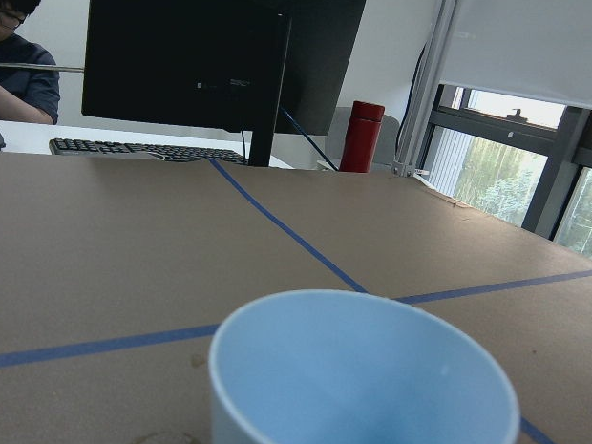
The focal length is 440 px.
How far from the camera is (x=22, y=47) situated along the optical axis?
1302 millimetres

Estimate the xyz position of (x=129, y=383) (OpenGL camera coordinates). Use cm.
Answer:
(-8.5, -8.2, -22.3)

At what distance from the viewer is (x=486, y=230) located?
1.997ft

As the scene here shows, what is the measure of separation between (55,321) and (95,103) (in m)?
0.494

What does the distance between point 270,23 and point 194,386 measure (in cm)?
62.2

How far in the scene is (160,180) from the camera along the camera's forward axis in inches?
21.34

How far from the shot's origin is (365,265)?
418 millimetres

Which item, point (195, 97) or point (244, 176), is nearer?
point (244, 176)

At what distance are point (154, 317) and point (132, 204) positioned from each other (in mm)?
204

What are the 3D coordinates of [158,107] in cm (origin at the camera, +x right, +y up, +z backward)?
(-22.5, 18.7, -71.9)

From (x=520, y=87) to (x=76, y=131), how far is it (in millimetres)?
1794

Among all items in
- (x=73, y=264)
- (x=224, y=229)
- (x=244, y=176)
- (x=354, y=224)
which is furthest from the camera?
(x=244, y=176)

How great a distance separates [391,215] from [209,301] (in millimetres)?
344

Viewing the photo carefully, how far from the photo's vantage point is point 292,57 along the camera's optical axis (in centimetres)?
83.7

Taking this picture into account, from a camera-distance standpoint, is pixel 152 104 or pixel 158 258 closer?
pixel 158 258

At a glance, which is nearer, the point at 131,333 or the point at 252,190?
the point at 131,333

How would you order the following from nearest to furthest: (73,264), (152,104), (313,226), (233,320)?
(233,320)
(73,264)
(313,226)
(152,104)

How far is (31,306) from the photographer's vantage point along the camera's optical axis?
0.871 ft

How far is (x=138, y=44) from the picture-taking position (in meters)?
0.658

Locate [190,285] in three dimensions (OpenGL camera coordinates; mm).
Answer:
(-78, -47, -324)

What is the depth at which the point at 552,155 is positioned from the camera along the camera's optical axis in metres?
1.922

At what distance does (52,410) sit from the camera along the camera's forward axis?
19.9 cm

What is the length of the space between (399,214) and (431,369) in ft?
1.462
